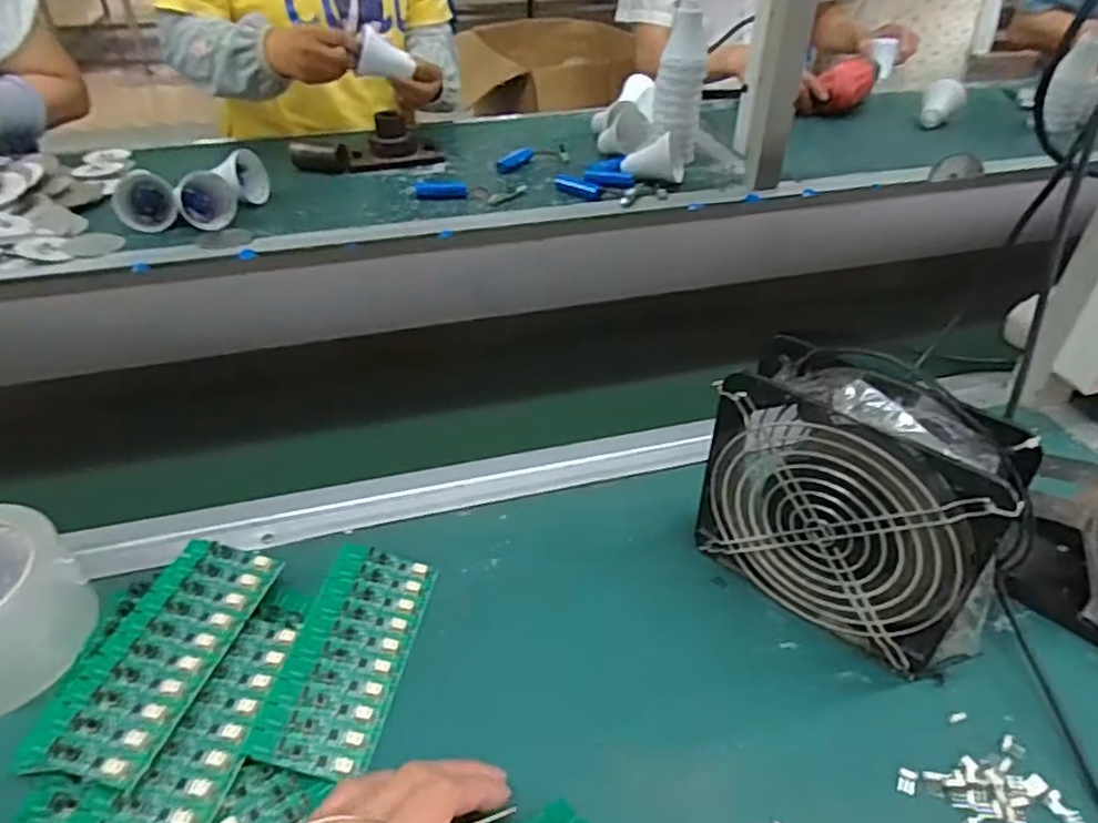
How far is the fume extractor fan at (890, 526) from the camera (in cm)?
39.9
